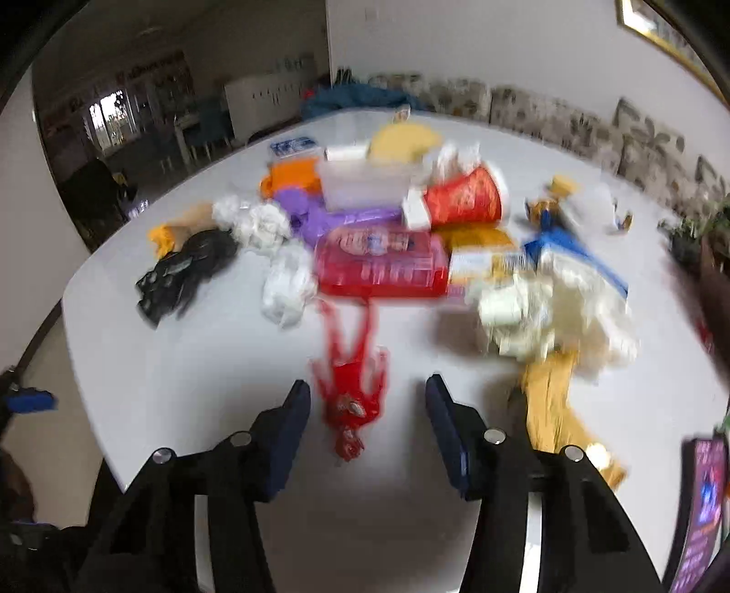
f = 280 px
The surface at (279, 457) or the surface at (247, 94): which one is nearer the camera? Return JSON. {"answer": "surface at (279, 457)"}
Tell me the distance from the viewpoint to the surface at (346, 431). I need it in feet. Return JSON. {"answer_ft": 0.4}
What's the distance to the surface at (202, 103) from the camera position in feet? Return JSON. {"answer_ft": 7.2}
